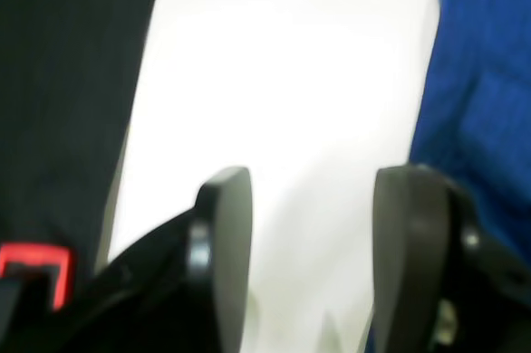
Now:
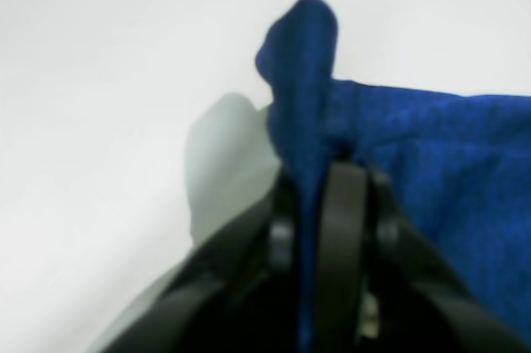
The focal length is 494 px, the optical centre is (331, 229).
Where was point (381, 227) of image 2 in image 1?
on the gripper
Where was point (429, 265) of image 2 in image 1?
on the gripper
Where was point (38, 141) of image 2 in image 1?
out of view
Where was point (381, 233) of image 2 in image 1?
on the gripper
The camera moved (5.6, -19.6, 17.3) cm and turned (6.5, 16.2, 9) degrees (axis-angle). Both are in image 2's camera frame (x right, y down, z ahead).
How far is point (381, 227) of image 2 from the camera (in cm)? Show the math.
Match in image 1: it moves with the camera, so can't triangulate
Depth by eye ≈ 9.9 cm
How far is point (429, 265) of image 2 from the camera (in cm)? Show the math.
Match in image 1: it moves with the camera, so can't triangulate
Depth by eye ≈ 9.1 cm
